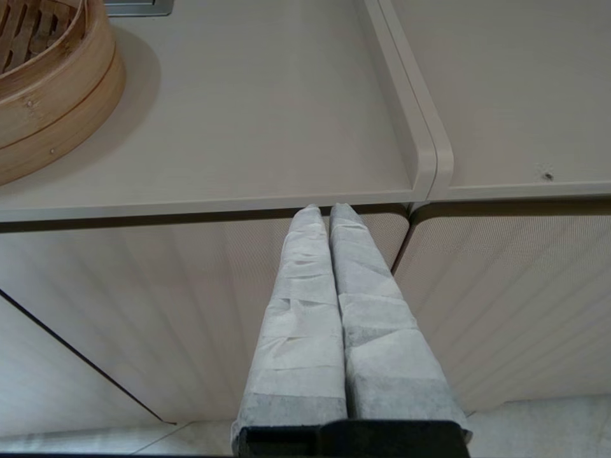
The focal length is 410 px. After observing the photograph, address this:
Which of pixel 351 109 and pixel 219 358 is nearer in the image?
pixel 351 109

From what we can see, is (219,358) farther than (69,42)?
Yes

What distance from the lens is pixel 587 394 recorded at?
2.466ft

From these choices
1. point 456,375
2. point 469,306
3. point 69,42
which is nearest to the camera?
point 69,42

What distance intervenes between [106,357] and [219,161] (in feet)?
1.07

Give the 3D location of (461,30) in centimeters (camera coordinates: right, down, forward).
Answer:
(14.5, -18.6, 38.8)

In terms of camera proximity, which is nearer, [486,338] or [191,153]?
[191,153]

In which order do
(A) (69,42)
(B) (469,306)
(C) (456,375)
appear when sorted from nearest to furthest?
(A) (69,42) < (B) (469,306) < (C) (456,375)

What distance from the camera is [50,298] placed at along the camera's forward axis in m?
0.36

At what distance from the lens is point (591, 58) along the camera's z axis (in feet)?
1.17

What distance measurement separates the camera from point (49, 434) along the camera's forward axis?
719 millimetres

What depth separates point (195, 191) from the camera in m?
0.28

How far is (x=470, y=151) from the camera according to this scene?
297 mm

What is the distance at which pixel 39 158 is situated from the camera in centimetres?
29.8

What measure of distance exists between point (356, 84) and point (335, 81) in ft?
0.06

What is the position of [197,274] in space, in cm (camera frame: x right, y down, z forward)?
(-9.2, 3.9, 34.8)

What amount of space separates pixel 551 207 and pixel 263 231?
0.694ft

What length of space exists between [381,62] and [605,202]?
197 millimetres

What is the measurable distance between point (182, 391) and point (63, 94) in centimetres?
46.6

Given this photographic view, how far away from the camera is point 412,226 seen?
307 millimetres

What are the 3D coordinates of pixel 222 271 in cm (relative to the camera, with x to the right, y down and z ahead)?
(-7.1, 3.6, 34.7)

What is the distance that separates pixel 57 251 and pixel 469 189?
0.31 m

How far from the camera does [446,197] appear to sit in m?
0.29
